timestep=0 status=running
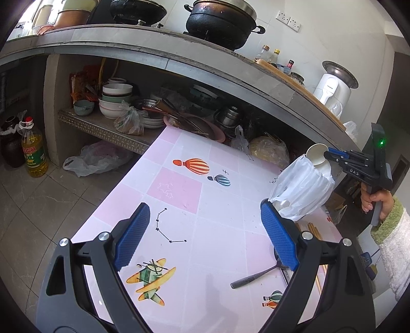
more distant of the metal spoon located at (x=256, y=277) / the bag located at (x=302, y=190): The bag.
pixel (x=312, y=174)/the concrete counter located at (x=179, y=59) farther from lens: The concrete counter located at (x=179, y=59).
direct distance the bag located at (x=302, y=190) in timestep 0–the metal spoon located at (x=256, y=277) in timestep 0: 18.0 centimeters.
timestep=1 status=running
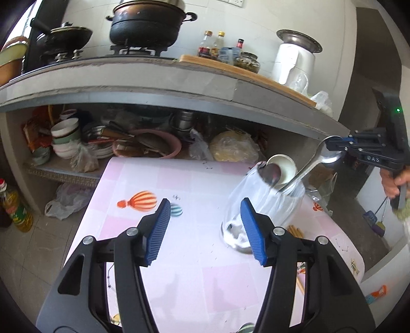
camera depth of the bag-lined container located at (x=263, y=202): 21.6 centimeters.
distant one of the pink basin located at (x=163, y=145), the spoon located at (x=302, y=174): The pink basin.
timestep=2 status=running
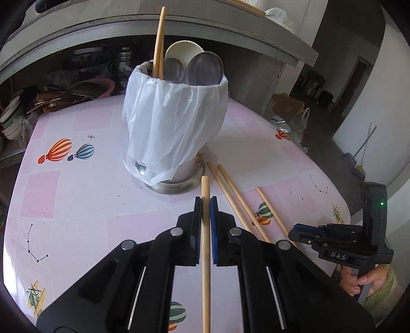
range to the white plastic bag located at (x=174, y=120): 13.1 centimeters.
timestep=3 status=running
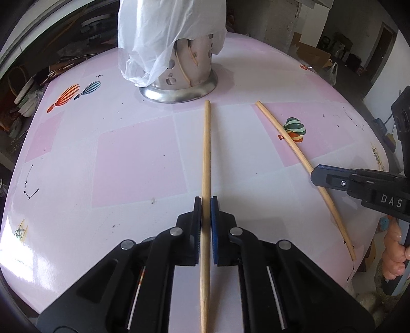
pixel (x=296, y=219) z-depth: 12.6 centimeters.
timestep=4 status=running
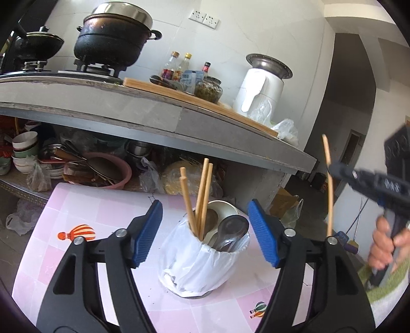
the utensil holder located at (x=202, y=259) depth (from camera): 16.5 centimeters.
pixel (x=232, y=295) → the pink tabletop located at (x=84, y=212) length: 39.0 centimeters.
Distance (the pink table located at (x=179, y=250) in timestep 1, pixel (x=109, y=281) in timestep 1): 14.9 centimeters.
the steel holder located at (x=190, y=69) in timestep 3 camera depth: 16.5 centimeters.
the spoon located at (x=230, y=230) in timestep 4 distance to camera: 22.8 centimeters.
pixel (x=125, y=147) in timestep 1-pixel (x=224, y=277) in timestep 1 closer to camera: Pixel (x=224, y=277) in timestep 1.
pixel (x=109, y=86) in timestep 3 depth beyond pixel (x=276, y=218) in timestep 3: 8.7 centimeters.
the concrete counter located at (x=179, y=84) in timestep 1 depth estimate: 31.0 centimeters.
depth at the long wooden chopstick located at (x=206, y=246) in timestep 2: 11.9 centimeters.
